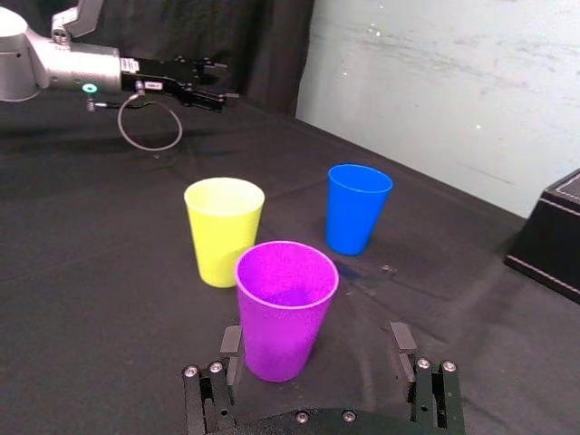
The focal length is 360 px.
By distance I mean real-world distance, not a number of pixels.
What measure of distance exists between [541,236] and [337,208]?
8.44 inches

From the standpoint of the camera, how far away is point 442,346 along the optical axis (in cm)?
28.8

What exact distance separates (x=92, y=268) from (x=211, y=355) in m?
0.145

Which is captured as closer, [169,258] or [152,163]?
[169,258]

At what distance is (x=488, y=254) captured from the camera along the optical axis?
0.414 meters

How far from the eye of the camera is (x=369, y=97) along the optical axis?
0.947 meters

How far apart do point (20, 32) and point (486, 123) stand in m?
0.787

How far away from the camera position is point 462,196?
0.542 meters

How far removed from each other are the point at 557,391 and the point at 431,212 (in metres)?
0.264

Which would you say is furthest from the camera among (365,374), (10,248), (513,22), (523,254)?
(513,22)

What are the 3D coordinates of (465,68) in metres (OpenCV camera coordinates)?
(0.363, -0.328, 0.749)

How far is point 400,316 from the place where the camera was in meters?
0.311

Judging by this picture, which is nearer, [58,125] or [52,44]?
[52,44]

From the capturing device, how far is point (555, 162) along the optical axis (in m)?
0.670

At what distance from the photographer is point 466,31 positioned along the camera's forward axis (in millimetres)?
729

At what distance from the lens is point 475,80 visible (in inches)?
29.12

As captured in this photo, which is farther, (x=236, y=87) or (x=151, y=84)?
(x=236, y=87)

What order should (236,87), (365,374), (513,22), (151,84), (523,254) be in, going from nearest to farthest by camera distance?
1. (365,374)
2. (523,254)
3. (151,84)
4. (513,22)
5. (236,87)

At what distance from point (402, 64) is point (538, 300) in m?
0.678

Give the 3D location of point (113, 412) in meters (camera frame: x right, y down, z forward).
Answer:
(-0.108, 0.114, 0.213)

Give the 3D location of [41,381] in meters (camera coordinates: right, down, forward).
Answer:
(-0.160, 0.101, 0.224)

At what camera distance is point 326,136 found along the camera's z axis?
0.711 m

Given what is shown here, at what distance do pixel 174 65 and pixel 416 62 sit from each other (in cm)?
58.8
